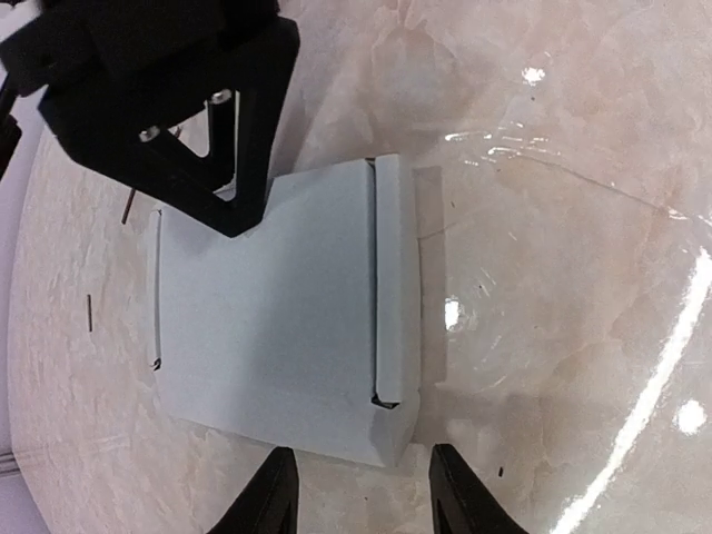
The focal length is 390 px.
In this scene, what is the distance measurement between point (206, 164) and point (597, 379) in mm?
160

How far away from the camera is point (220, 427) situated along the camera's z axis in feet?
0.508

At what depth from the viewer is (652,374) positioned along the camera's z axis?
0.334 feet

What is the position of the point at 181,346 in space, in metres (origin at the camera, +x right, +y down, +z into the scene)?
(-0.080, 0.036, 0.165)

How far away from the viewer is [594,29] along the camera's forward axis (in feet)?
0.369

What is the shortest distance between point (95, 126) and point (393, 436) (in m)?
0.125

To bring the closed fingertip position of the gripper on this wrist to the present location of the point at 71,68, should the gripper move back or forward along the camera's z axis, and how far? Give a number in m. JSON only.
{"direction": "back", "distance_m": 0.034}

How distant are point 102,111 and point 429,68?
122 mm

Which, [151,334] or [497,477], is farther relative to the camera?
[151,334]

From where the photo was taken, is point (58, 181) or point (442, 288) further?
point (58, 181)

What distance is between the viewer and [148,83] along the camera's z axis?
0.075 m

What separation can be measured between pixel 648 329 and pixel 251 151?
14.2 centimetres

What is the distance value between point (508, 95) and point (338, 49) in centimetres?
8.4

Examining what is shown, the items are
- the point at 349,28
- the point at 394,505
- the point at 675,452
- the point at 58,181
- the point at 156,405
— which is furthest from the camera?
the point at 58,181

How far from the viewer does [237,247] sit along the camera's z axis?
15.0 centimetres

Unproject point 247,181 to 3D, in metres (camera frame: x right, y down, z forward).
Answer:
(-0.037, -0.029, 0.128)

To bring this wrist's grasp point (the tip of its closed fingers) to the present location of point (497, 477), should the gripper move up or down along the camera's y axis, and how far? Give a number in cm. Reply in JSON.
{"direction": "down", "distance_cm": 2.6}

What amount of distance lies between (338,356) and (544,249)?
7.8 cm

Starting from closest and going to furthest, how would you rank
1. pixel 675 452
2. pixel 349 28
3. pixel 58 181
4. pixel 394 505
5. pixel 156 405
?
pixel 675 452, pixel 394 505, pixel 349 28, pixel 156 405, pixel 58 181

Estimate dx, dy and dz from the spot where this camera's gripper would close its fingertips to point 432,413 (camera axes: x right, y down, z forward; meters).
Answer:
(0.027, 0.003, 0.043)

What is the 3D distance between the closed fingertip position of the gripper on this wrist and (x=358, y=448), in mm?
31

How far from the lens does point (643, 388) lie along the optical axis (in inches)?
4.05

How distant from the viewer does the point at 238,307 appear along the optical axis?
0.487ft

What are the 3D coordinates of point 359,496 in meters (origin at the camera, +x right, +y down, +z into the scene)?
(0.001, 0.098, 0.149)

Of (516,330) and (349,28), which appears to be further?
(349,28)

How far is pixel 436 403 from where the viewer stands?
0.449ft

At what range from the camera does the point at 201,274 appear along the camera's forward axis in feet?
0.523
